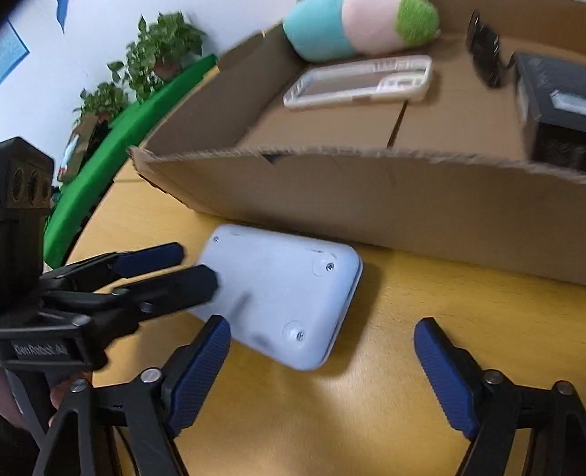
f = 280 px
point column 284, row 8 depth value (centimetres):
74
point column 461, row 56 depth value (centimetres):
22
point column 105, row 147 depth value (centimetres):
95
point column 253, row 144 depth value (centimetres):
27
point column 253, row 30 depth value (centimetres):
87
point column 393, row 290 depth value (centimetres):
14
